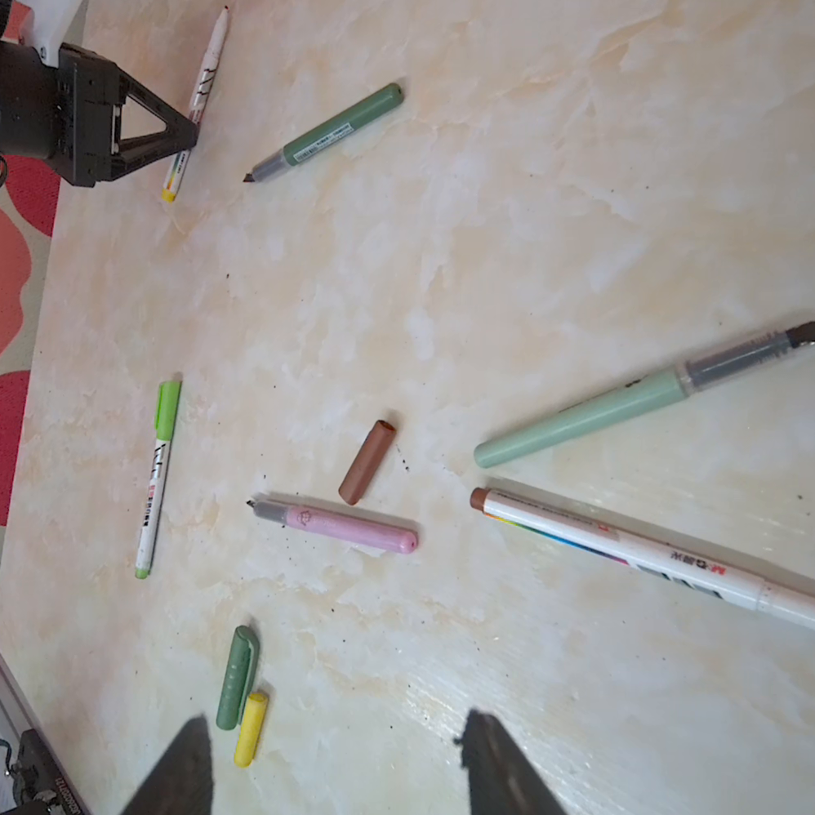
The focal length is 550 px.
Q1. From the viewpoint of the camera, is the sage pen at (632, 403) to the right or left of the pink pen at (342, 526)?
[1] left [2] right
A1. 2

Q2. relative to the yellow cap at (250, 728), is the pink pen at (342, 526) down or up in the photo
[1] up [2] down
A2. 1

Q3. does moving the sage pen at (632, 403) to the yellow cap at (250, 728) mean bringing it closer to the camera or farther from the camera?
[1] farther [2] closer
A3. 1

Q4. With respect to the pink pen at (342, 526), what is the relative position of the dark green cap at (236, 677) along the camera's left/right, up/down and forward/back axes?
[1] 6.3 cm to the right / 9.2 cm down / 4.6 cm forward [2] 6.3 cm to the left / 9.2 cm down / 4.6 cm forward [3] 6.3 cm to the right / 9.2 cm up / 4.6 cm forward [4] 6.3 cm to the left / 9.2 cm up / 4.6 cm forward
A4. 2

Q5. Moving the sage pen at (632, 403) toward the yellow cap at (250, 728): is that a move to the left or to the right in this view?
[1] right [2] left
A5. 2

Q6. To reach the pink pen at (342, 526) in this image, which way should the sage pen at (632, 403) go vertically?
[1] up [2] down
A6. 2

